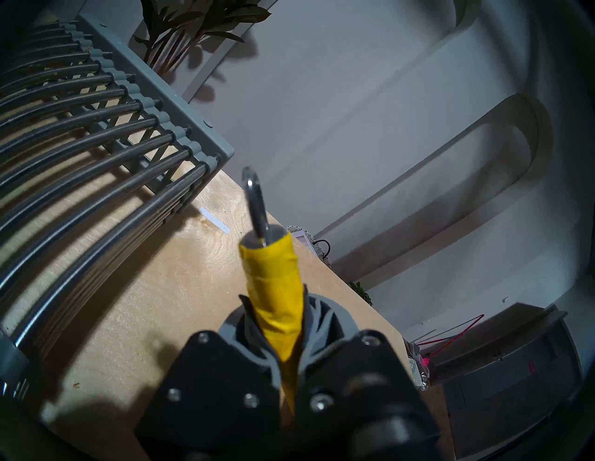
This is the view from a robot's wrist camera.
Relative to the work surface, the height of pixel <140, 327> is 0.0 inches.
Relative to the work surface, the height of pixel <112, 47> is 3.6 inches.
